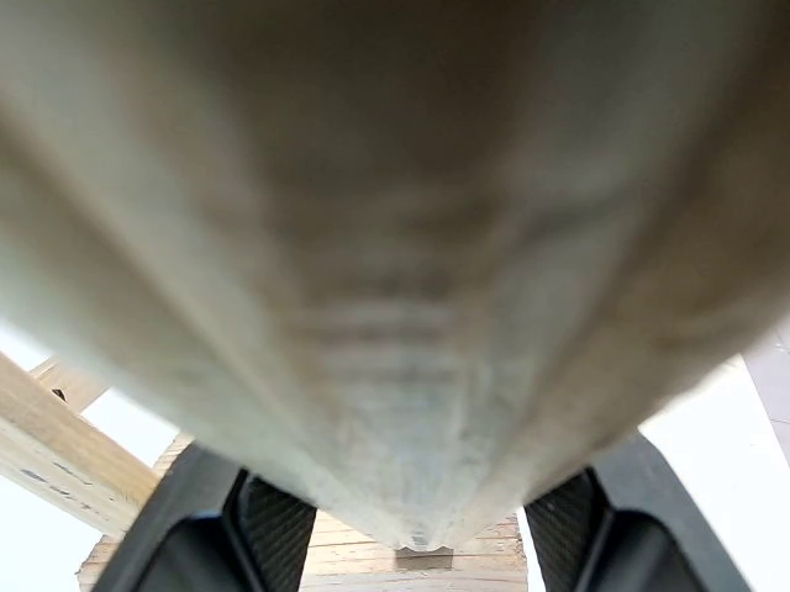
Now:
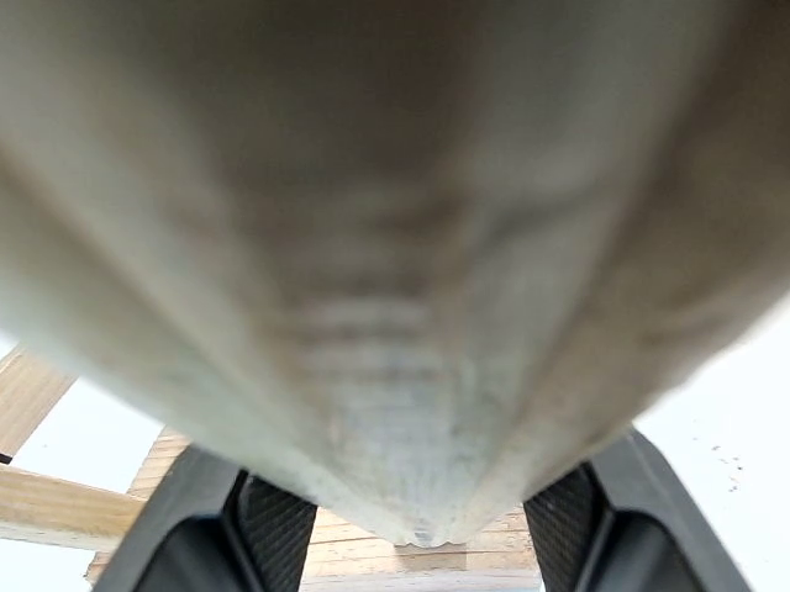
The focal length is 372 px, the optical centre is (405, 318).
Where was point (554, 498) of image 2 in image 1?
on the gripper
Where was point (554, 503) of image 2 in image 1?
on the gripper
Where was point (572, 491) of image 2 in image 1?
on the gripper
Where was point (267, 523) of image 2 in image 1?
on the gripper
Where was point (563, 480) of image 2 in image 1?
on the gripper
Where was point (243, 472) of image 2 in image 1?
on the gripper
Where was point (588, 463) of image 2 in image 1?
on the gripper
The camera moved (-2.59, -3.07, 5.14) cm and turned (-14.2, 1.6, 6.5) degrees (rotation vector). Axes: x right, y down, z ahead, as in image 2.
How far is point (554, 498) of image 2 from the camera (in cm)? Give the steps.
In image 1: it moves with the camera, so can't triangulate
Depth by eye ≈ 6.7 cm
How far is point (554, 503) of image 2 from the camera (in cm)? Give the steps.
In image 1: it moves with the camera, so can't triangulate
Depth by eye ≈ 6.7 cm
